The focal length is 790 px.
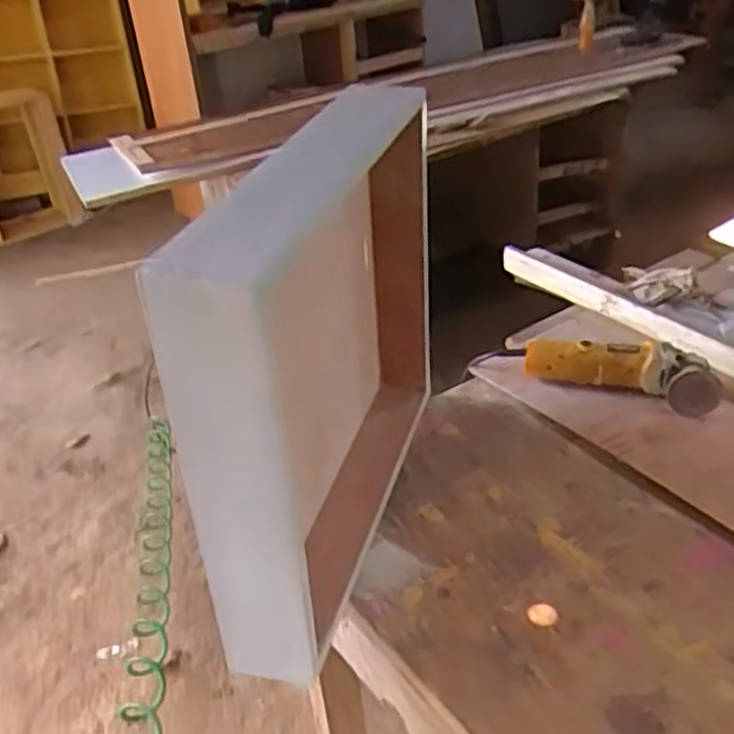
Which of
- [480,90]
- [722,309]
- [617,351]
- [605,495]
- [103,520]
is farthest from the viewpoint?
[480,90]

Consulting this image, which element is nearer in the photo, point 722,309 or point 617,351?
point 617,351

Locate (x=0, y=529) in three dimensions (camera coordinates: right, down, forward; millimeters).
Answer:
(-968, 430, 2095)

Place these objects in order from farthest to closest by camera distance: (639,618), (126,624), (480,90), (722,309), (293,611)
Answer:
(480,90) > (126,624) > (722,309) > (639,618) > (293,611)

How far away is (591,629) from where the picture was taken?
2.793 ft

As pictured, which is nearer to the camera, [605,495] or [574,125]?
[605,495]

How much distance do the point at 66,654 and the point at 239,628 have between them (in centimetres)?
123.5

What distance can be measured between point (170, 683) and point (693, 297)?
131.7cm

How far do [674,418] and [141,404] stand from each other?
1.775 metres

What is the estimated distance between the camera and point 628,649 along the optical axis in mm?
824

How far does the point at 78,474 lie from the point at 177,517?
38.1cm

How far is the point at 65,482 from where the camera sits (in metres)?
2.242

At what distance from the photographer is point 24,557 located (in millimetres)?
2007

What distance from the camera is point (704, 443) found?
106.8 cm

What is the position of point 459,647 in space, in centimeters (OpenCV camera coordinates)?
(9.8, 29.8, 84.2)

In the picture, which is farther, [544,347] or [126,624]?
[126,624]

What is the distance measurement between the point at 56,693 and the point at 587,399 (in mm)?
1311

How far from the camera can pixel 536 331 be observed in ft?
4.541

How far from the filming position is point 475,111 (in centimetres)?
254.0

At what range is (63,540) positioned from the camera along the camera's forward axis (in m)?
2.075

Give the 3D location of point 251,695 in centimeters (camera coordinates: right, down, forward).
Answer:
(-24.6, 70.0, 168.9)

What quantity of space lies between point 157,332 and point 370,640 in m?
0.477

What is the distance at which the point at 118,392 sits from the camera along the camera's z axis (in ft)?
8.339
